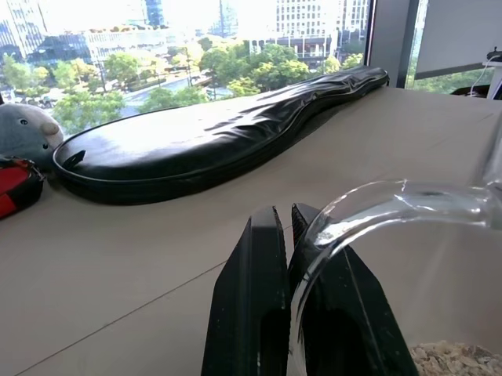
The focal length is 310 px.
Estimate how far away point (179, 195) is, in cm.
26.1
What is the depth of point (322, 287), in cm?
6.2
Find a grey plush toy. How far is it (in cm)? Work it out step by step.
Pixel: (30, 133)
Endpoints: (19, 157), (36, 107)
Span in pixels = √((36 - 19)² + (157 - 107)²) = 53 px
Actual span ≈ 5.3 cm
Depth = focal length × actual span / span in pixels = 310 × 5.3 / 53 = 31.0 cm
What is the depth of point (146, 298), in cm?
16.4
